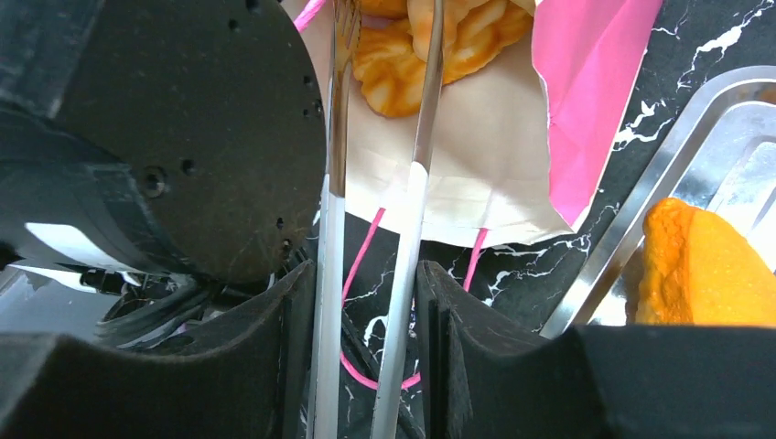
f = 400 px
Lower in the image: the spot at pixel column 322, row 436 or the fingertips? the spot at pixel column 322, row 436
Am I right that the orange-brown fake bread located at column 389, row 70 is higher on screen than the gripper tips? yes
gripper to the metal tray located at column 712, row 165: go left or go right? right
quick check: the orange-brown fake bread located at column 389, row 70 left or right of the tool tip right
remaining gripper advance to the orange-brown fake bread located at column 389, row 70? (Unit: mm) 203 millimeters
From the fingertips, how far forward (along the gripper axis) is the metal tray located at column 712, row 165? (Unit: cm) 10.6 centimeters
